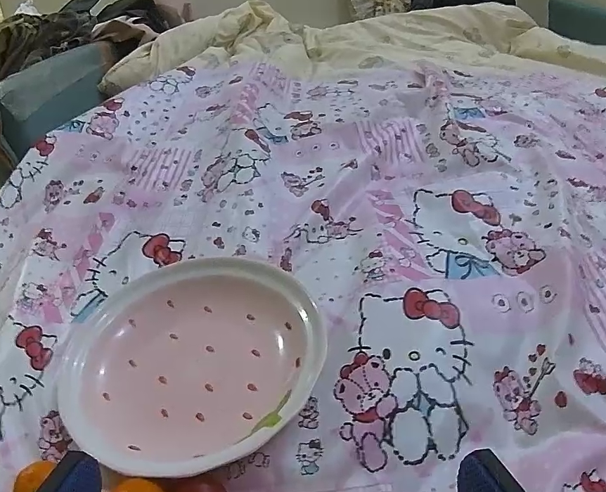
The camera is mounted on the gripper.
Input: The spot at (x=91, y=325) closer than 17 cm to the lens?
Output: no
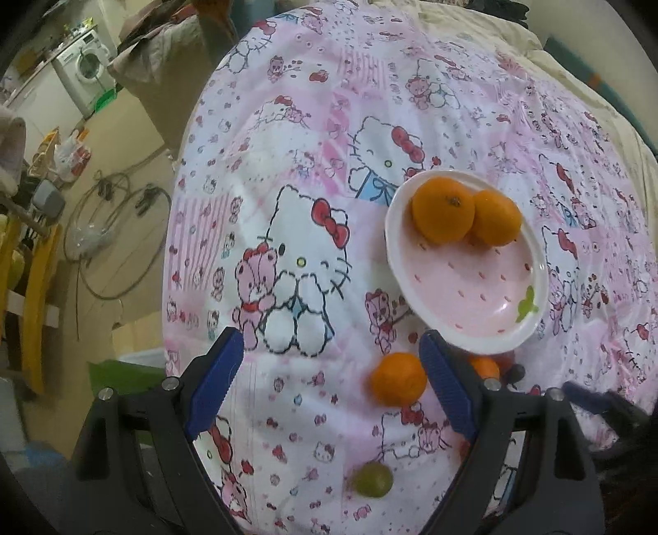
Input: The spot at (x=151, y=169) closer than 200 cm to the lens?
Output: yes
